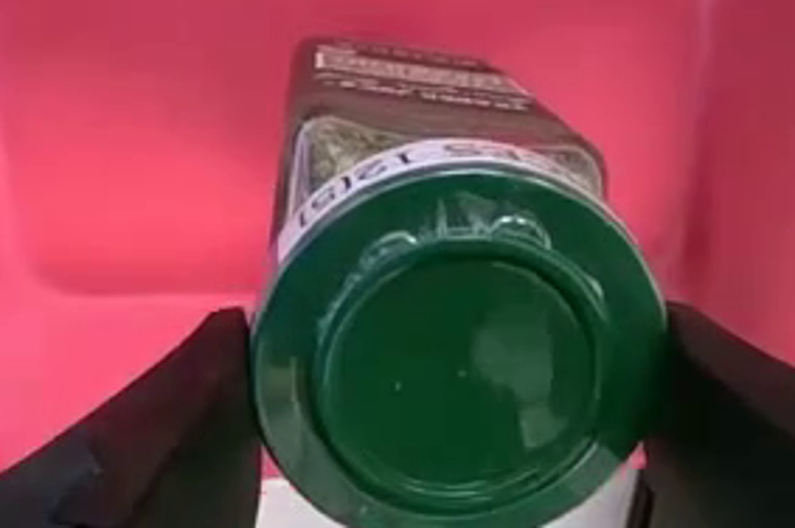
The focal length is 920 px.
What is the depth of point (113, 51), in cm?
21.6
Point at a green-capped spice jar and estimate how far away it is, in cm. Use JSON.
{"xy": [459, 344], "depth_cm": 9.4}
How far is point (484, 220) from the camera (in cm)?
9.2
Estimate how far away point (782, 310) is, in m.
0.182
